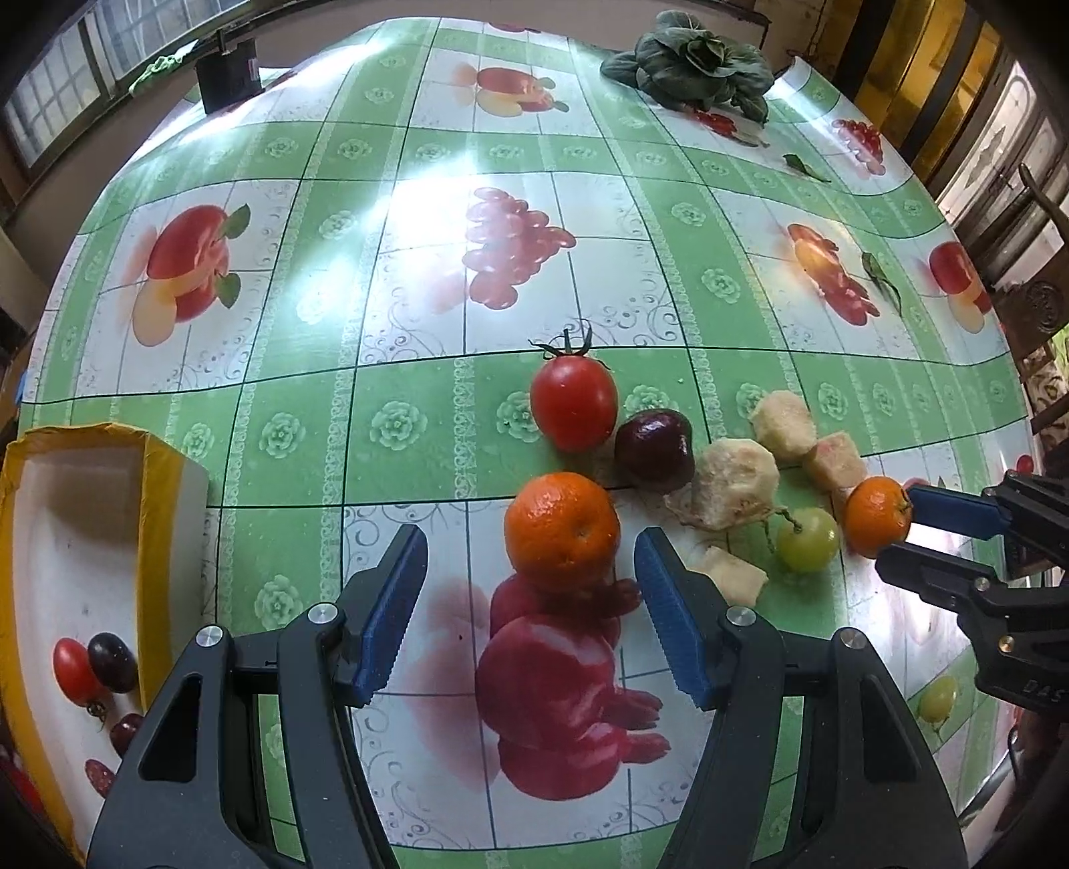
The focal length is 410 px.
The dark plum measures 2.7 cm across.
By my estimate, the red tomato is 13.2 cm from the camera.
